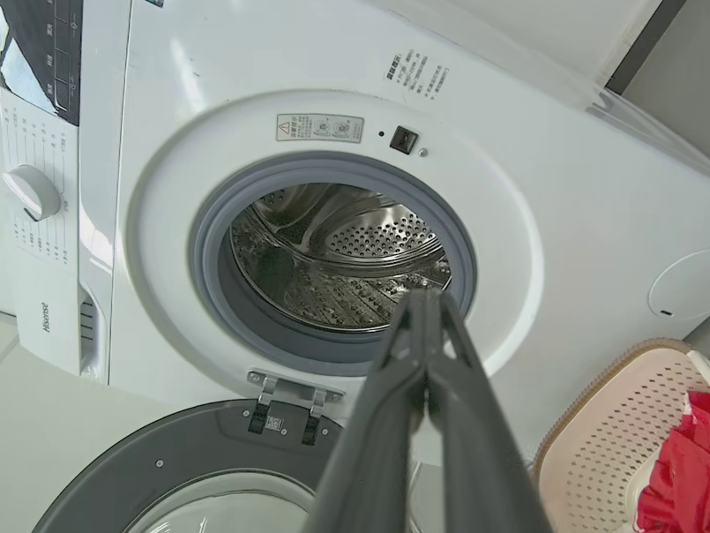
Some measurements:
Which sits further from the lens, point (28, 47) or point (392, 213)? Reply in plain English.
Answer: Point (392, 213) is further away.
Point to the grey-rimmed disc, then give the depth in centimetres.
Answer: (149, 514), 53.1 cm
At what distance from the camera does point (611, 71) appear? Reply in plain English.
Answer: It's about 85.1 cm away.
